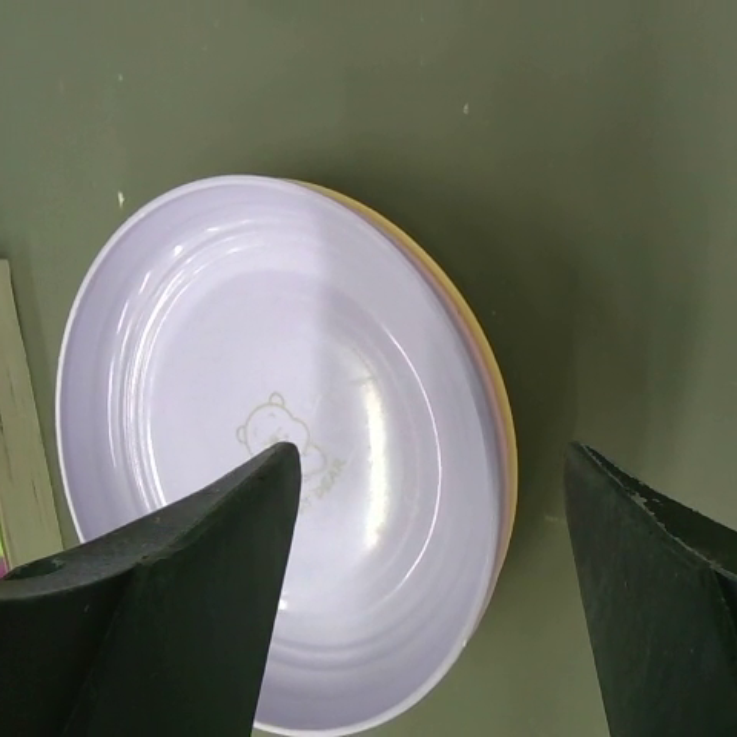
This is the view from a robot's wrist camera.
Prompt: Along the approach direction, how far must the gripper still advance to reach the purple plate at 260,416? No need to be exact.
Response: 6 cm

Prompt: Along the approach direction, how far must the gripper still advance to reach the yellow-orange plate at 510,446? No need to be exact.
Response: 2 cm

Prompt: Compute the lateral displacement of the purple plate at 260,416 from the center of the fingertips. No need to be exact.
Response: left 7 cm

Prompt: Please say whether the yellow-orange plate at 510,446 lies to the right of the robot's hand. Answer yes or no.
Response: yes

